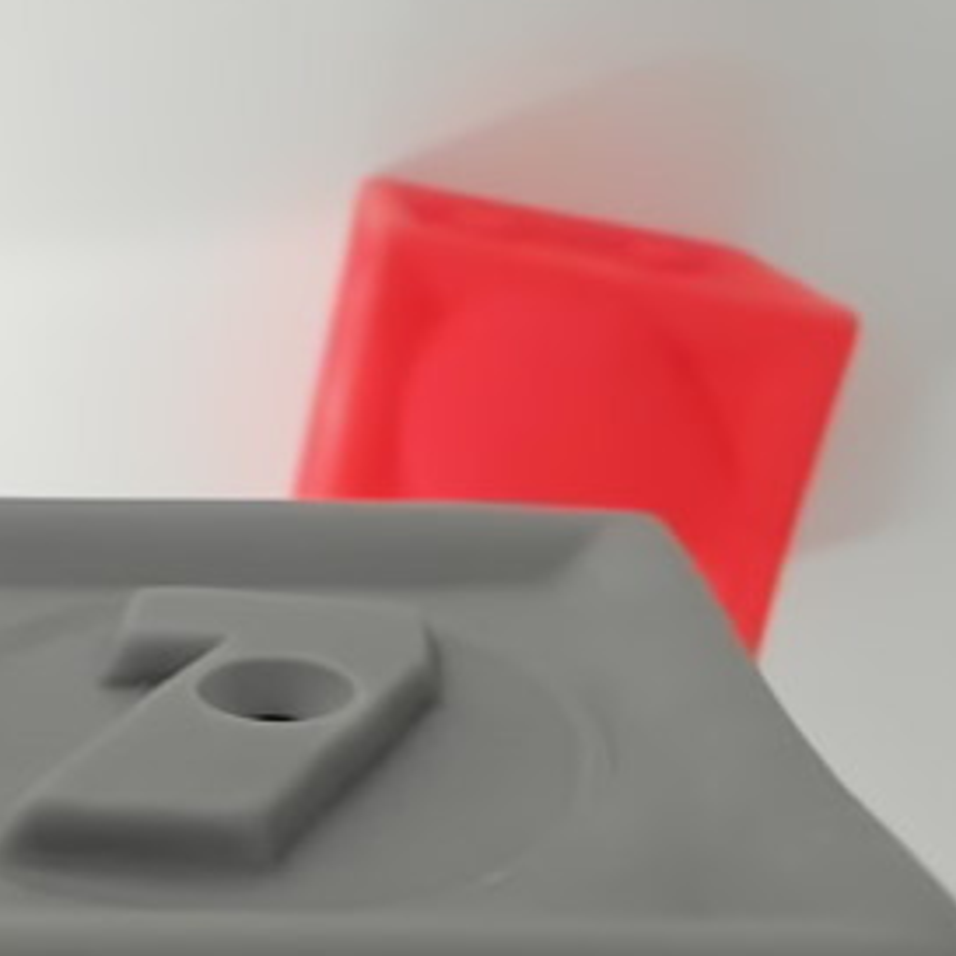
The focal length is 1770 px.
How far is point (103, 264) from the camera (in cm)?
24.7
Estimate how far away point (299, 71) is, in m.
0.240
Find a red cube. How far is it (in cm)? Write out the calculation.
Pixel: (548, 358)
Edge pixels: (336, 318), (810, 469)
Size in pixels = √((810 - 336)² + (469 - 318)²) = 497 px
Real size ≈ 5.6 cm
Distance = focal length · real size / size in pixels = 1770 · 5.6 / 497 = 19.9 cm
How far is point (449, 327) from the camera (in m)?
0.197
